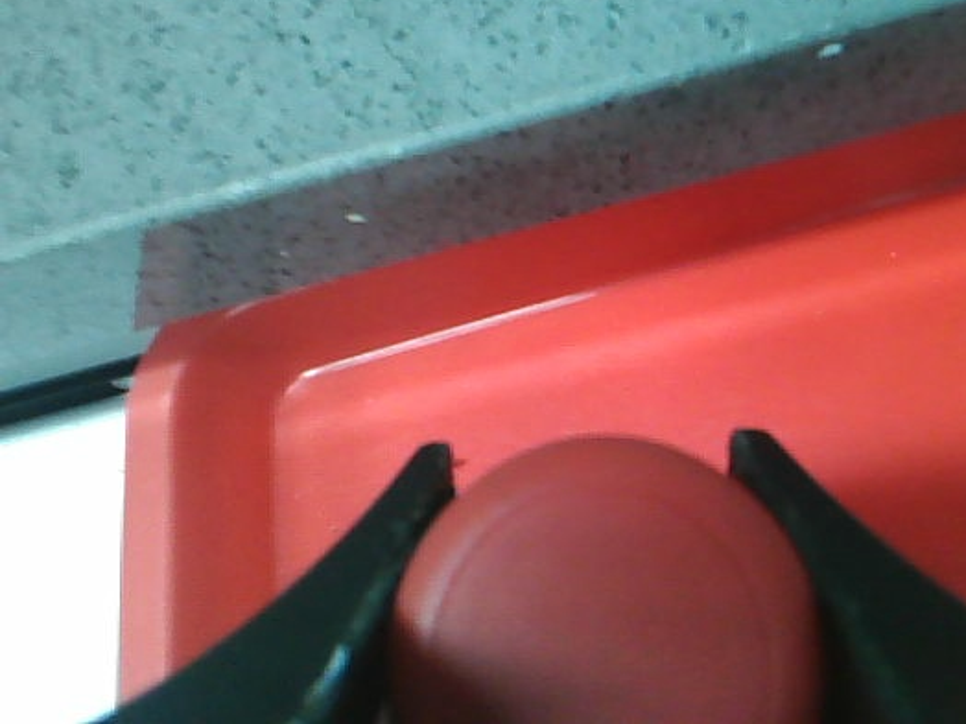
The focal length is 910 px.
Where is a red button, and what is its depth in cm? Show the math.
Location: (609, 584)
Endpoints: (404, 581), (806, 581)
Size in the image = 806 - 404 = 402 px
Actual size ≈ 3.6 cm
Depth = focal length * actual size / size in the image = 910 * 3.6 / 402 = 8.1 cm
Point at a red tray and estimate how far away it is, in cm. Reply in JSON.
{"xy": [952, 328], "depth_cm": 21.6}
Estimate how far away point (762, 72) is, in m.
0.160
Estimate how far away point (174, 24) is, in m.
0.187
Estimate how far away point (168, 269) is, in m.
0.185
